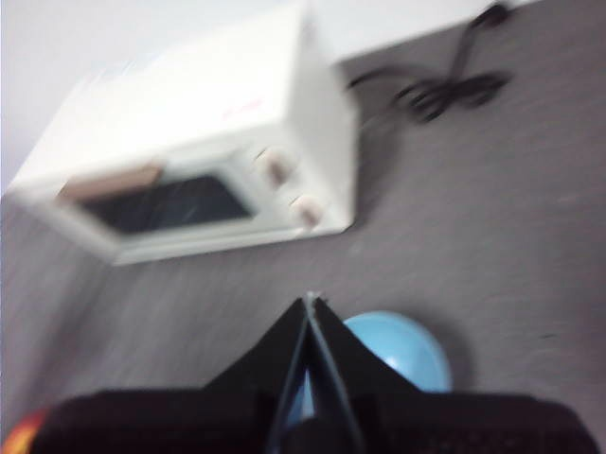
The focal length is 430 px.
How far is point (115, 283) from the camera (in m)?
0.630
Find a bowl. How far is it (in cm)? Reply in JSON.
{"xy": [402, 353], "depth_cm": 39.0}
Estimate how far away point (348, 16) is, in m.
0.705
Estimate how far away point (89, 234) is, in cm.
56.3
